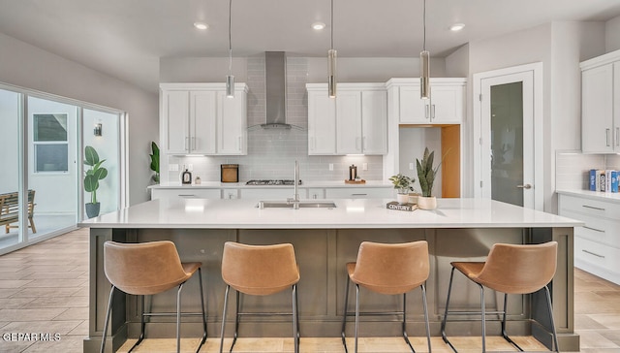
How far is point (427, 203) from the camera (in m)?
2.63
